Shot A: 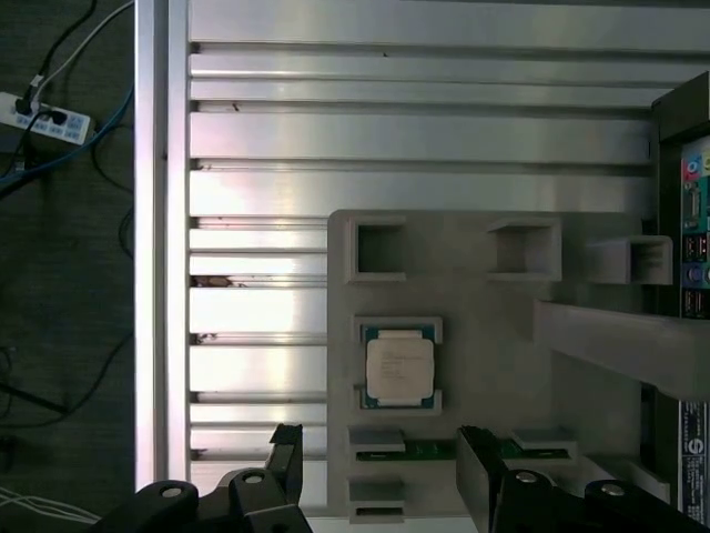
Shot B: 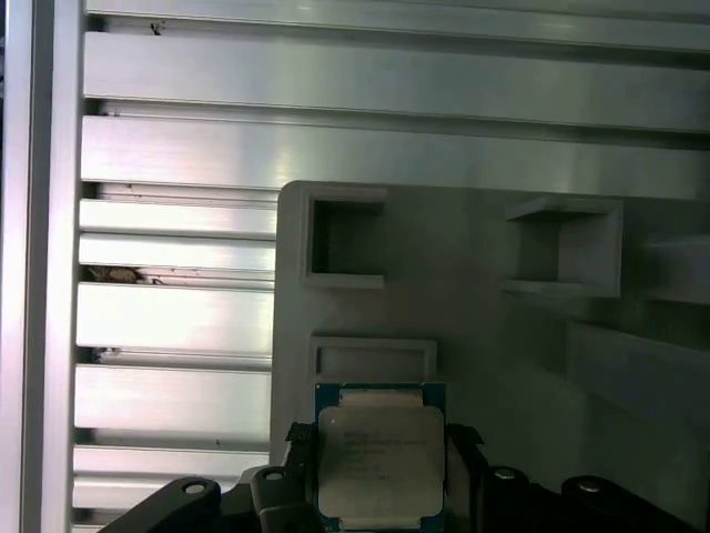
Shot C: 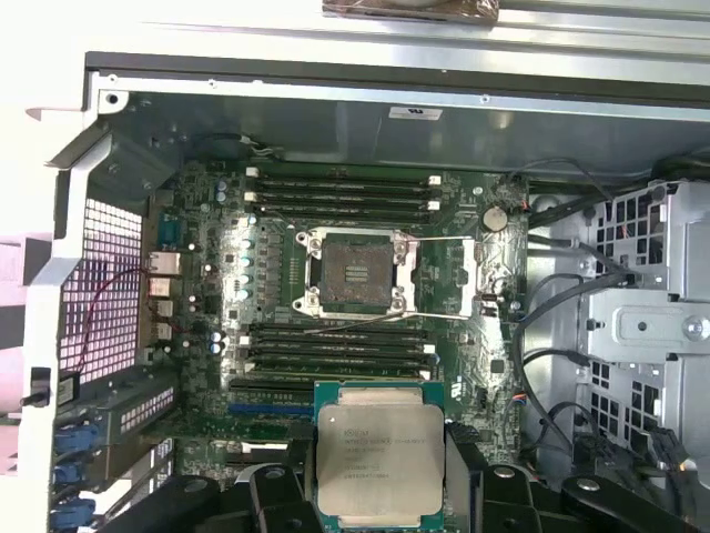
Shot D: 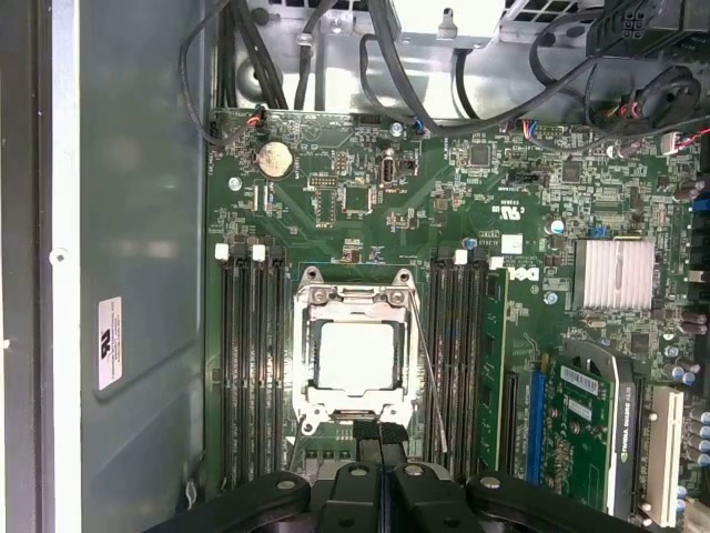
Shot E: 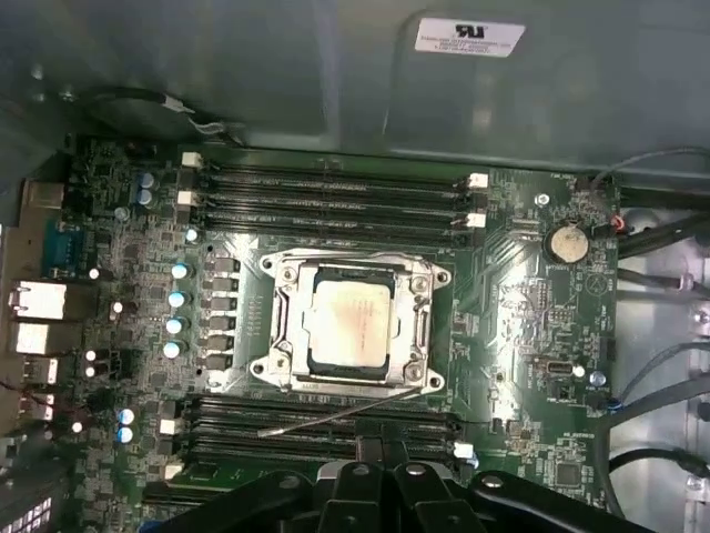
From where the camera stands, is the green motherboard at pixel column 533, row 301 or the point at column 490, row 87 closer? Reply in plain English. The point at column 490, row 87 is closer to the camera.
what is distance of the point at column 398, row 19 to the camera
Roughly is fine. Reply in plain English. Depth: 13 centimetres.
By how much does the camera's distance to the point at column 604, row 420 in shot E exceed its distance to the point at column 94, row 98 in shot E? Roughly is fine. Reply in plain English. By about 3 centimetres.
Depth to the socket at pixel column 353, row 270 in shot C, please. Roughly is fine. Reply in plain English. Around 37 centimetres.
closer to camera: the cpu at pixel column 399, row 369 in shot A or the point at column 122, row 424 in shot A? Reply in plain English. That's the cpu at pixel column 399, row 369 in shot A.
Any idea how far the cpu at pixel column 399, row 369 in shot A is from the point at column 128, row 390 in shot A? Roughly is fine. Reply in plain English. It comes to 106 centimetres.
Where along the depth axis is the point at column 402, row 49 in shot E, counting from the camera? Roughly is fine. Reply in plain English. Its depth is about 15 centimetres.
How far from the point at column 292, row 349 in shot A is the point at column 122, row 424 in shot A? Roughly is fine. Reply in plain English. Estimated: 104 centimetres.
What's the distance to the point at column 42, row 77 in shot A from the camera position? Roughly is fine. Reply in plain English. The point at column 42, row 77 in shot A sits about 109 centimetres away.
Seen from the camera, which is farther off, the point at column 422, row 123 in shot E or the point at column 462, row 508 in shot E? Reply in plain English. The point at column 422, row 123 in shot E is the more distant one.
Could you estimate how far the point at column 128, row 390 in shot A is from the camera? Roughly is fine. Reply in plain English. Around 112 centimetres.
